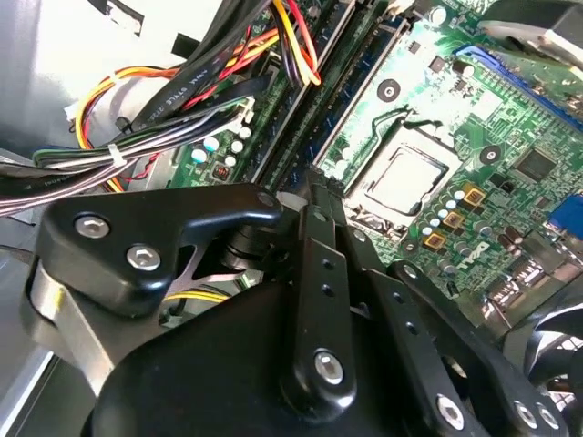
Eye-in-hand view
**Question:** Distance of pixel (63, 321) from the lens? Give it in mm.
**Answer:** 70

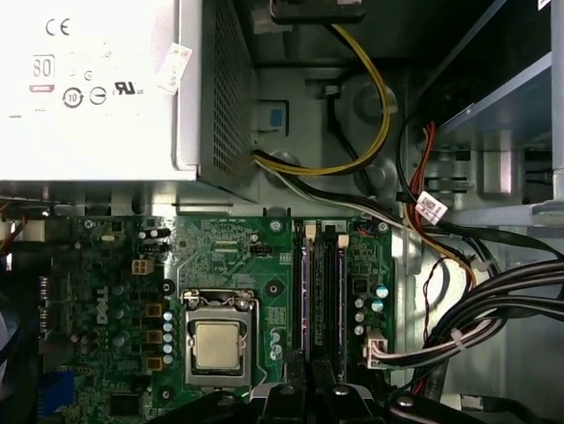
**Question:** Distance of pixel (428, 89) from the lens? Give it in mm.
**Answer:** 235

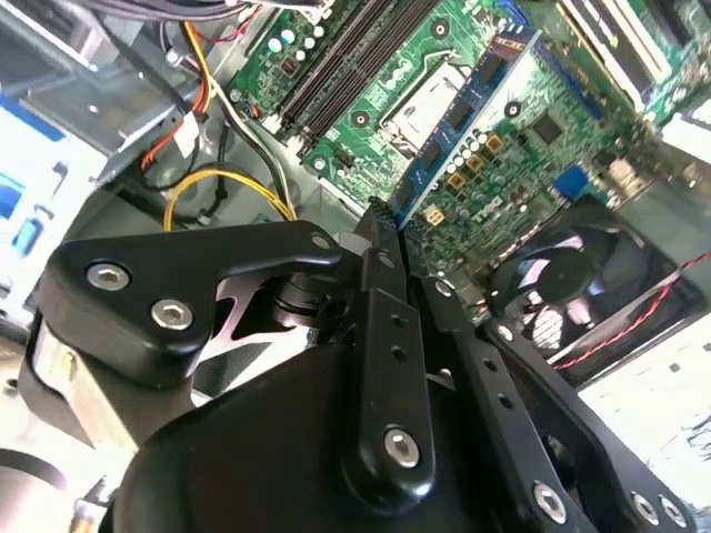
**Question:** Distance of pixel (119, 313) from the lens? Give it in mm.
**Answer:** 67

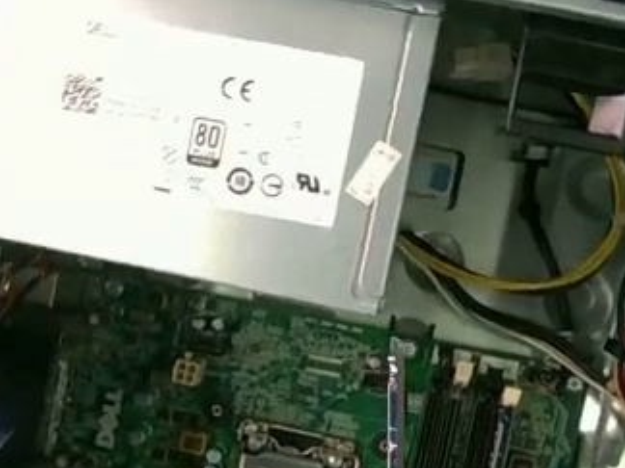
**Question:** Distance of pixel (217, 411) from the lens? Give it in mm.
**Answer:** 331

